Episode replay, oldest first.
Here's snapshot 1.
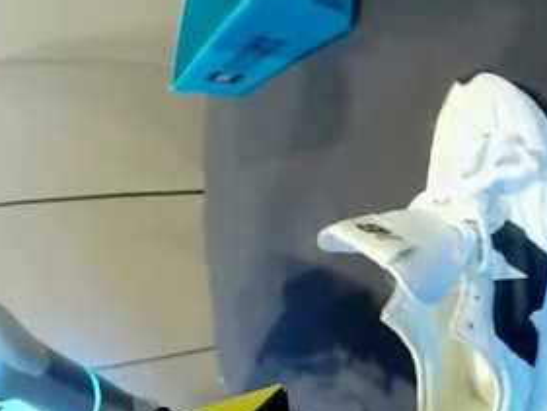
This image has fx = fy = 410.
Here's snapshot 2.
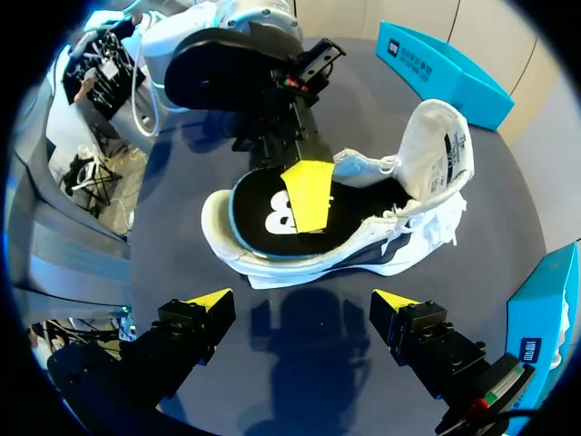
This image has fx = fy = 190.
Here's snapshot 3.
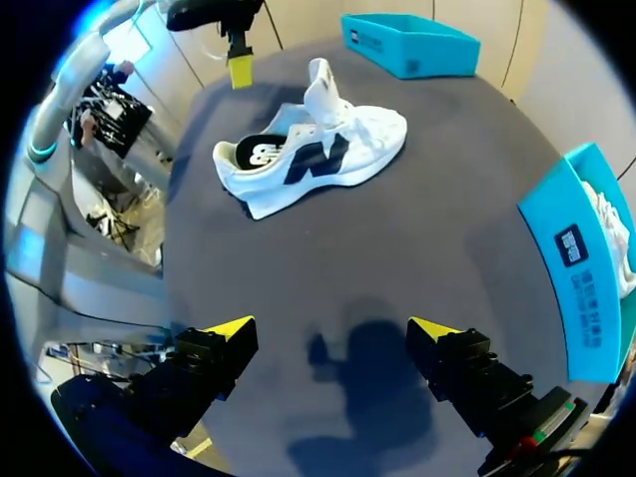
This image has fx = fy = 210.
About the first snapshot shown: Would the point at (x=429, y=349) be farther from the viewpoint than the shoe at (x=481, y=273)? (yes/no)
Yes.
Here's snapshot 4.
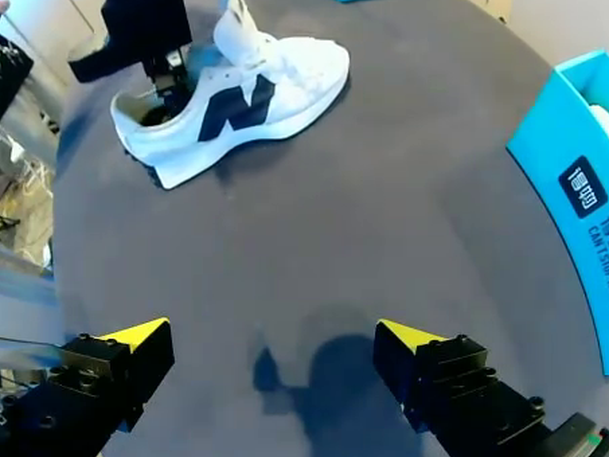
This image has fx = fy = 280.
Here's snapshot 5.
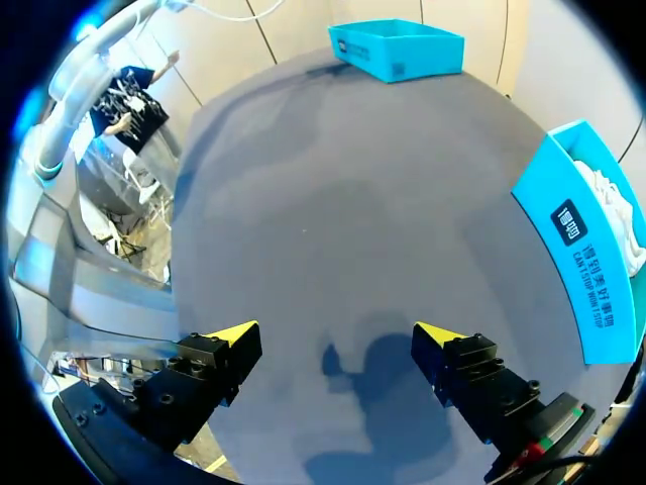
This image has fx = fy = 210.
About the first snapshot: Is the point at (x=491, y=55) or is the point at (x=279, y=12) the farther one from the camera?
The point at (x=279, y=12).
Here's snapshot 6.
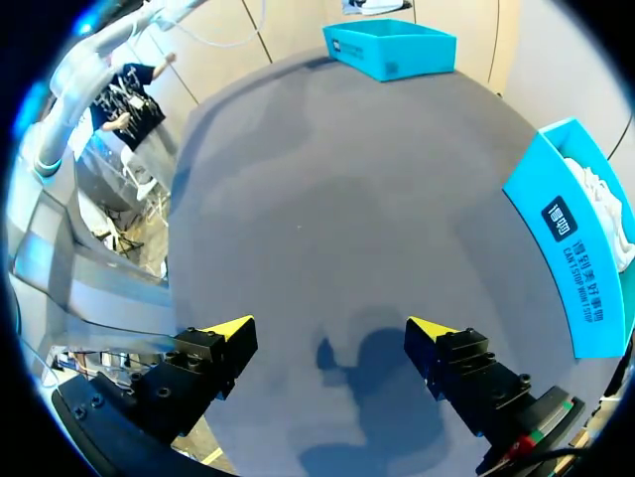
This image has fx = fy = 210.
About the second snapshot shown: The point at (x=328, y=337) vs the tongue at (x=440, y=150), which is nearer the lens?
The tongue at (x=440, y=150).
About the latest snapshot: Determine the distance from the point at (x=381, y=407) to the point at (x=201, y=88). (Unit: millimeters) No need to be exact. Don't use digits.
Two thousand three hundred fifty-six millimetres.
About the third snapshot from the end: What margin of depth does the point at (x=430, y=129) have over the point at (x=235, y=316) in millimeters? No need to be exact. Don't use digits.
Forty-seven millimetres.
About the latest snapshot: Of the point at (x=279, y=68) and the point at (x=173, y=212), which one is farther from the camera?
The point at (x=279, y=68).
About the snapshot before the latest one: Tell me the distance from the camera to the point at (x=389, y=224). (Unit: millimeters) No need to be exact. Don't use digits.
Two hundred eighty-seven millimetres.
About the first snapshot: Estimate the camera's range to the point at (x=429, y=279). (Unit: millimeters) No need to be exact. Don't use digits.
One hundred eighty-four millimetres.
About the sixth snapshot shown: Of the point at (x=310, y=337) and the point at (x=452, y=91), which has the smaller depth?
The point at (x=310, y=337).
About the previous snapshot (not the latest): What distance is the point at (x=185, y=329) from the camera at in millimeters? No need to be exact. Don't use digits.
Two hundred ninety-three millimetres.
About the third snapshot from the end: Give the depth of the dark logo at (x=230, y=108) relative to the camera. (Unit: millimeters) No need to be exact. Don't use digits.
Two hundred sixty-six millimetres.
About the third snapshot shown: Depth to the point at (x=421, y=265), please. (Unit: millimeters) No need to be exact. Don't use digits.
Two hundred forty-one millimetres.
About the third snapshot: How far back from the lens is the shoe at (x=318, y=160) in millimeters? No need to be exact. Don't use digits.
Two hundred fifty-eight millimetres.
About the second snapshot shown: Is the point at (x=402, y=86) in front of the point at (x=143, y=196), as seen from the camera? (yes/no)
No.
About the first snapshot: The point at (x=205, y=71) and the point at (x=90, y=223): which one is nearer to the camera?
The point at (x=205, y=71).
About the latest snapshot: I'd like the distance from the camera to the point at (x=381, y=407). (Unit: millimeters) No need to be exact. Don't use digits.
One hundred ninety-eight millimetres.
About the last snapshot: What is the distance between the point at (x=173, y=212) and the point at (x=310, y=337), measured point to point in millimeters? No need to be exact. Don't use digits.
Four hundred forty-four millimetres.
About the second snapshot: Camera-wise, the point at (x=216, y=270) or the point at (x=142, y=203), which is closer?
The point at (x=216, y=270).
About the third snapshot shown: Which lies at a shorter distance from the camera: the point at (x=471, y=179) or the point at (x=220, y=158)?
The point at (x=220, y=158).
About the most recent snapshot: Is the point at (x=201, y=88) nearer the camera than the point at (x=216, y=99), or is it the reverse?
The point at (x=216, y=99).
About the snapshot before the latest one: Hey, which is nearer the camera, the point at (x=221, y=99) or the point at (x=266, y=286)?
The point at (x=266, y=286).
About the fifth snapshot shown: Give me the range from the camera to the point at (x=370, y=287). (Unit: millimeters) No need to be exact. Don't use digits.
Two hundred sixty-three millimetres.
